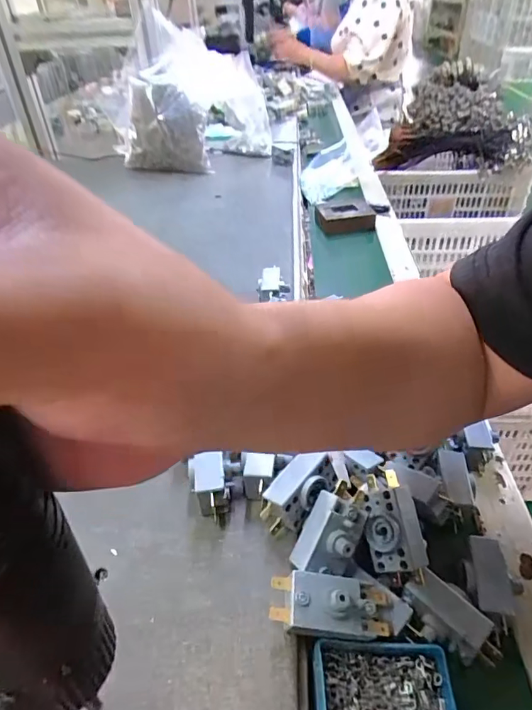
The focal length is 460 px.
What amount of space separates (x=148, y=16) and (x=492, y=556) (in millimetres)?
859

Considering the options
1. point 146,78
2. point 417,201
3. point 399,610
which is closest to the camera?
point 399,610

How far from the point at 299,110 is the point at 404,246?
0.472 meters

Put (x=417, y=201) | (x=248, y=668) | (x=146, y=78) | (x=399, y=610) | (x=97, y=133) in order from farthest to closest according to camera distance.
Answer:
1. (x=417, y=201)
2. (x=97, y=133)
3. (x=146, y=78)
4. (x=399, y=610)
5. (x=248, y=668)

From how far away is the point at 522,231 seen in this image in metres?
0.240

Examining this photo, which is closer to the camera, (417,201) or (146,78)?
(146,78)

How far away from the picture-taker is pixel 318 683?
23.8cm

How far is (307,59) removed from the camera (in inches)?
58.74

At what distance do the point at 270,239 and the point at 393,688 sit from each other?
20.42 inches

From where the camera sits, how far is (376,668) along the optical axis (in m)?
0.250

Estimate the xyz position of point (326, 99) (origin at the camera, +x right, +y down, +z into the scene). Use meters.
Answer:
(0.167, -0.702, 1.276)

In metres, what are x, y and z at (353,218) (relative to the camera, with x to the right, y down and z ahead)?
(0.131, -0.204, 0.690)

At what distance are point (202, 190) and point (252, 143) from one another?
20.9 cm

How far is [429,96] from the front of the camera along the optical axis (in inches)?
88.20

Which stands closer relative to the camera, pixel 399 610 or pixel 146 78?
pixel 399 610

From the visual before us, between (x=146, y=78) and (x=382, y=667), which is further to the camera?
(x=146, y=78)

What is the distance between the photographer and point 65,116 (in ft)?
3.815

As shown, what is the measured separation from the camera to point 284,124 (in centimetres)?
115.3

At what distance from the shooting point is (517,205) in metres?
1.337

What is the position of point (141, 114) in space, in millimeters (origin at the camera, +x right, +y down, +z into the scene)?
(-208, -399, 774)

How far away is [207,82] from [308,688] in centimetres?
99.1

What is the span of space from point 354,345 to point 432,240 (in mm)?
979

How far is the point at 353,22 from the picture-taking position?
149.3 centimetres
